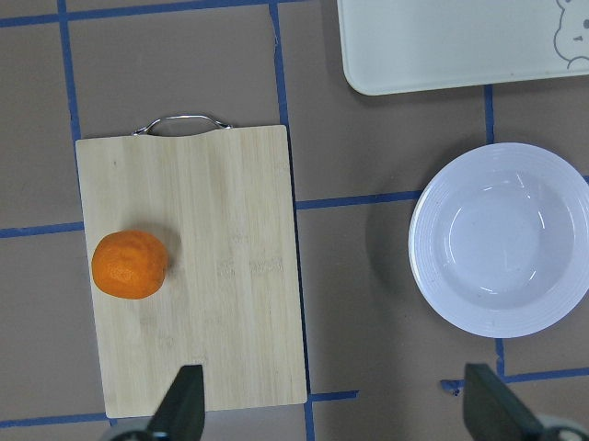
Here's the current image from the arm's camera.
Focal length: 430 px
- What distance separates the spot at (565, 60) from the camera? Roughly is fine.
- about 19 in
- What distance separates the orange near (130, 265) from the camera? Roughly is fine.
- about 17 in
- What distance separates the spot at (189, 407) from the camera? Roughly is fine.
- about 5 in
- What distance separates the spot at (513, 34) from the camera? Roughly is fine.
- about 19 in
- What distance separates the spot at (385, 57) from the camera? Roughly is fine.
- about 19 in
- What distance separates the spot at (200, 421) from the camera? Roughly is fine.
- about 6 in
